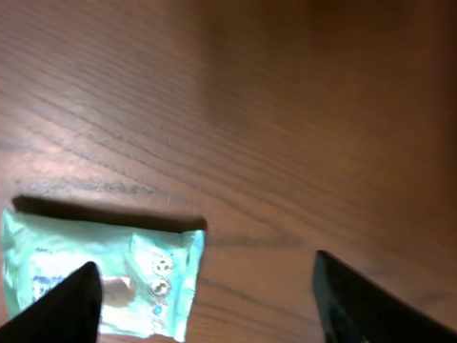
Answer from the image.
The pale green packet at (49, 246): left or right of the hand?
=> left
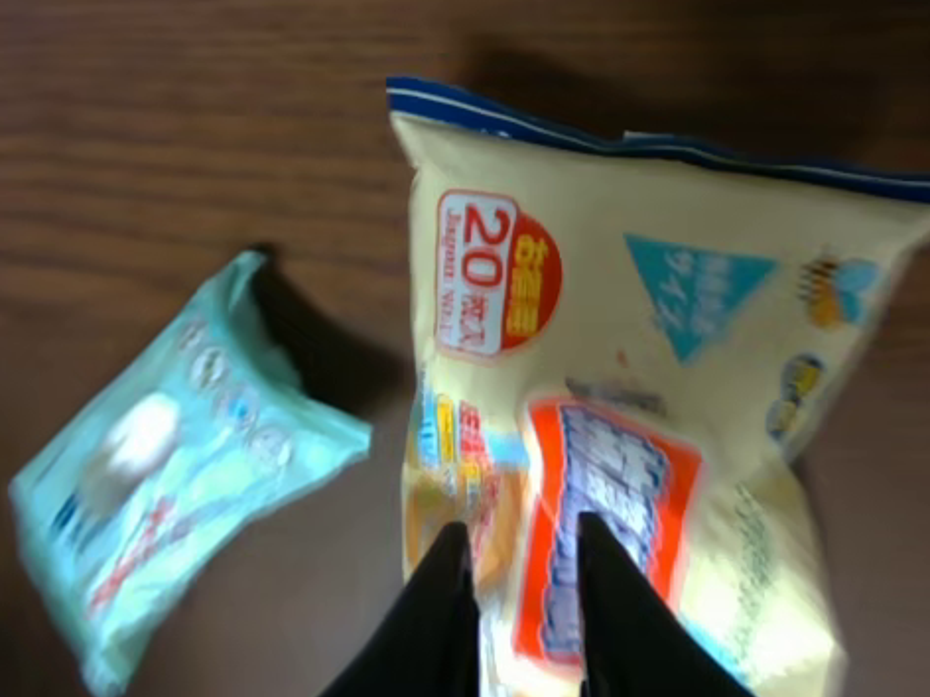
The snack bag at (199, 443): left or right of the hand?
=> left
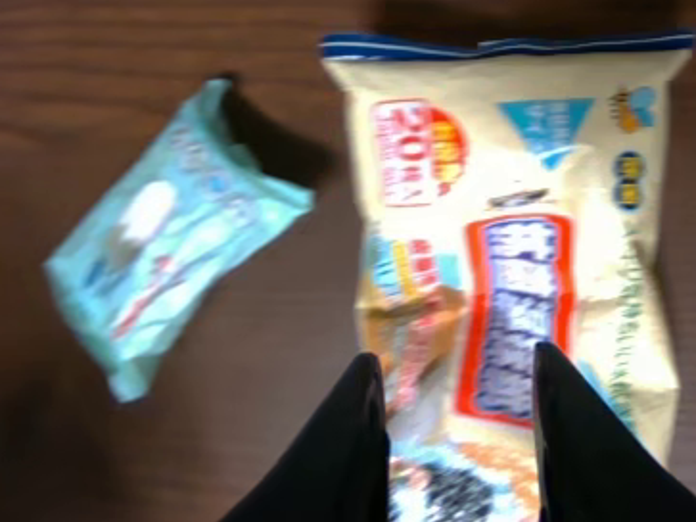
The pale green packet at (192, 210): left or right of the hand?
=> left
